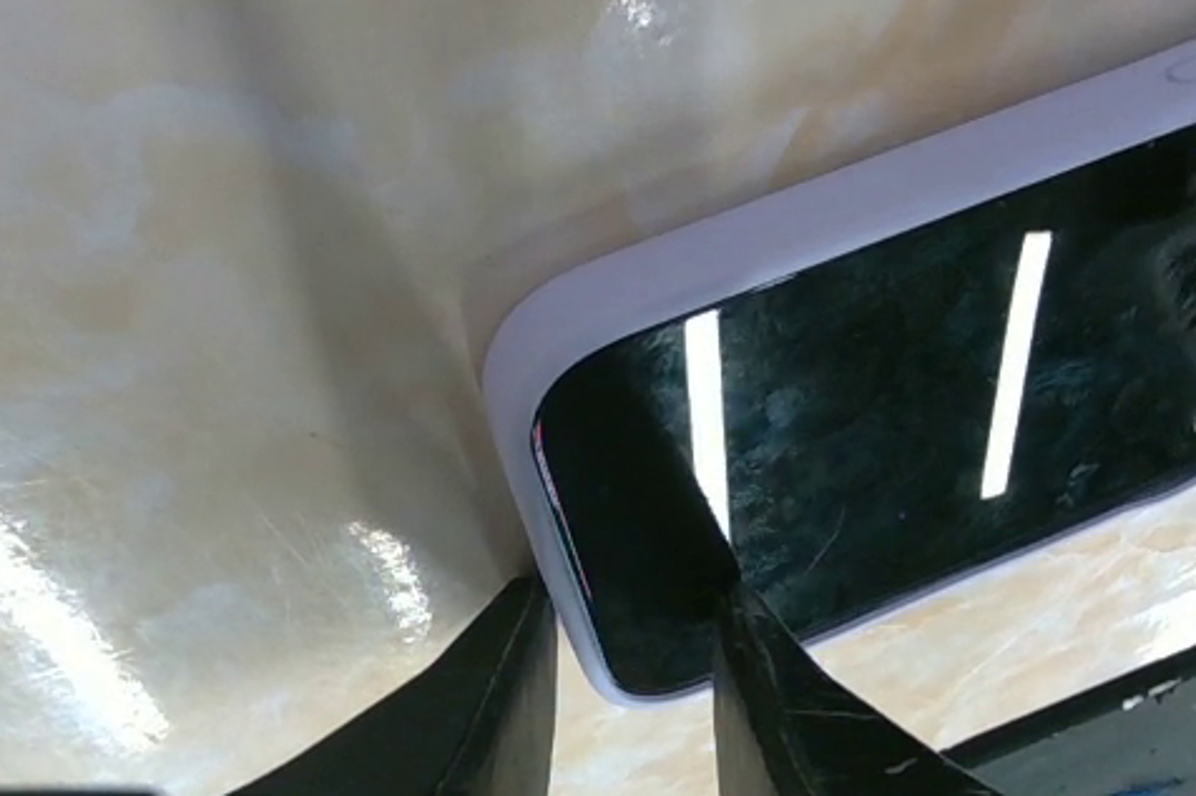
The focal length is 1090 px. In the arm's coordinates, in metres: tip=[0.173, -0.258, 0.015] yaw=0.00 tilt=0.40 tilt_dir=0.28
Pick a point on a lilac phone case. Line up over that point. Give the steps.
Lilac phone case: pixel (850, 207)
Where the gripper would land: (626, 610)
Gap right in the image ≈ 0.024 m
Gap up in the image ≈ 0.058 m
Image right, in the arm's axes = (cos(yaw), sin(yaw)) = (cos(0.00), sin(0.00)) = (1.000, 0.000)
Image up, in the arm's axes = (-sin(yaw), cos(yaw)) = (0.000, 1.000)
Move = gap right * image right + gap up * image up = 0.024 * (1.000, 0.000) + 0.058 * (0.000, 1.000) = (0.024, 0.058) m
Goal = tip + move = (0.173, -0.258) + (0.024, 0.058) = (0.197, -0.200) m
Length of the move = sqrt(0.024^2 + 0.058^2) = 0.063 m
Lined up before moving (within 0.02 m)? 0.063 >= 0.02, so no
